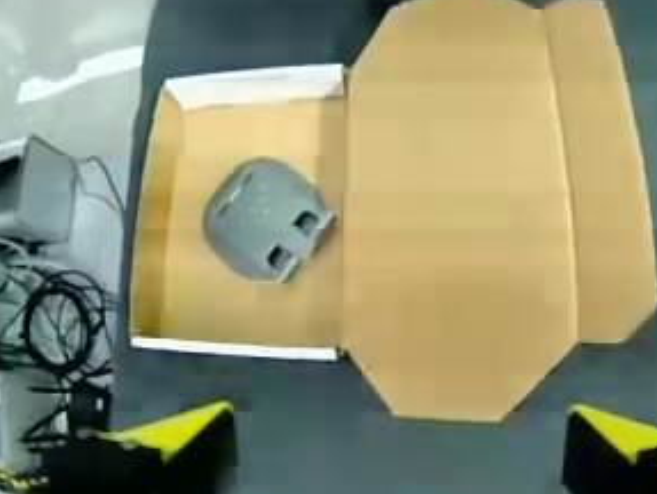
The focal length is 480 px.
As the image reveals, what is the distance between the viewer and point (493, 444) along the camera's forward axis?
293 millimetres

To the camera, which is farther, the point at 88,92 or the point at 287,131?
the point at 88,92

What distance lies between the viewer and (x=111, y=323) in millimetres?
1051

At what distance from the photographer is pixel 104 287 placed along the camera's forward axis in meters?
1.080

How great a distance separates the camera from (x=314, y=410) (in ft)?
1.041

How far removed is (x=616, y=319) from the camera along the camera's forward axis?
0.184 meters

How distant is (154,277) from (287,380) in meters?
0.122

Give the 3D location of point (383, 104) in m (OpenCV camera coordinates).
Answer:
(0.034, -0.092, 0.297)

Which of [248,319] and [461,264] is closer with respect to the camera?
[461,264]

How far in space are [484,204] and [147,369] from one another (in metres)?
0.270

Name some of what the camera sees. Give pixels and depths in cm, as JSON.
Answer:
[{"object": "metal phone stand", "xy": [266, 218], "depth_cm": 33.0}, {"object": "open lid", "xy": [488, 195], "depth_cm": 24.0}, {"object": "box", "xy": [181, 273], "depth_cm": 35.2}]

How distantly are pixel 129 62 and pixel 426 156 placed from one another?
54.65 inches

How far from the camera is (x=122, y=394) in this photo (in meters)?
0.343

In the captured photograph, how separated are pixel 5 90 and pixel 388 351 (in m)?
1.879

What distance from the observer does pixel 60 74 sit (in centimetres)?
141.1

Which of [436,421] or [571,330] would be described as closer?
[571,330]

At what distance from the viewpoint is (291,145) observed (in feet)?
1.181

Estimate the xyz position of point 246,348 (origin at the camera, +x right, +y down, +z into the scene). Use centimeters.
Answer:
(-5.2, 6.3, 29.2)
